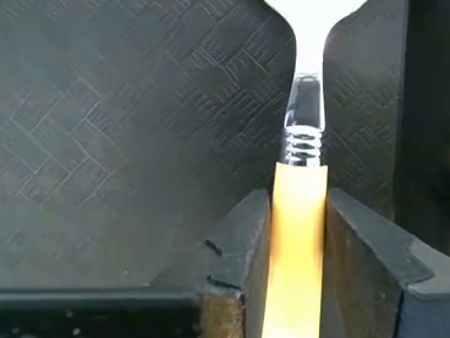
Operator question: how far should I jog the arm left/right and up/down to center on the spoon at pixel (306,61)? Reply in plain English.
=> I'd say 1 mm right and 37 mm up.
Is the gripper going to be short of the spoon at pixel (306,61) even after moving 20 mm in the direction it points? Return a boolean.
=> false
